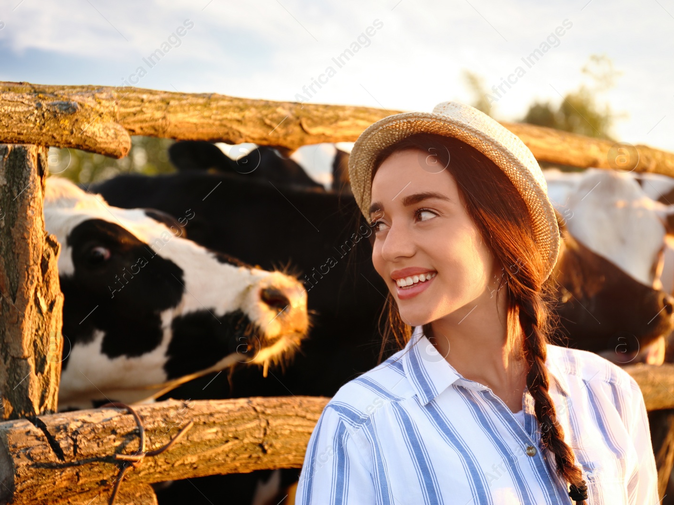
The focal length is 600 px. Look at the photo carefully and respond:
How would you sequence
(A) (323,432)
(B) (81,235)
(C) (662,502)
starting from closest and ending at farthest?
(A) (323,432)
(B) (81,235)
(C) (662,502)

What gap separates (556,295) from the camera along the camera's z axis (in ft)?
11.0

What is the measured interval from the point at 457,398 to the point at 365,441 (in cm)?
26

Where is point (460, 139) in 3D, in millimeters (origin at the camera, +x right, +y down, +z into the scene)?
(281, -257, 1374)

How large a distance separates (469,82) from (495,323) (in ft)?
45.0

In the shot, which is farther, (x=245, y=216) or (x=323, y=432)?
(x=245, y=216)

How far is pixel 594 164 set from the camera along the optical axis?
353cm

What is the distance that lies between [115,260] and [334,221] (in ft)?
4.25

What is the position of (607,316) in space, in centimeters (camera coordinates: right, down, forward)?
(164, 39, 367)

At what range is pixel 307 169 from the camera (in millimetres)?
4622

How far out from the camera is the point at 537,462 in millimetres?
1248

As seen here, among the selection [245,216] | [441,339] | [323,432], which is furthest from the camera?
[245,216]

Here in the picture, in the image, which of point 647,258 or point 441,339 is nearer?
point 441,339

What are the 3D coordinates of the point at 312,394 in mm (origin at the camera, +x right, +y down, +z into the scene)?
(-131, 773, 3292)

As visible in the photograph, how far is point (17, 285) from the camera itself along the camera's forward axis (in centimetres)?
170

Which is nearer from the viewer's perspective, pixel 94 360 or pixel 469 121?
pixel 469 121

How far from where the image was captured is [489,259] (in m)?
1.38

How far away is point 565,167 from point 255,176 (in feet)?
28.9

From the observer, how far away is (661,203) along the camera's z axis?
15.5 ft

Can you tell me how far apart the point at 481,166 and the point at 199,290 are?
153 centimetres

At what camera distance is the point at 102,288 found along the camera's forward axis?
8.15ft

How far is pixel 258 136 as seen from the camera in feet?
7.95

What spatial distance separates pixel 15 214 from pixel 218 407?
86 cm
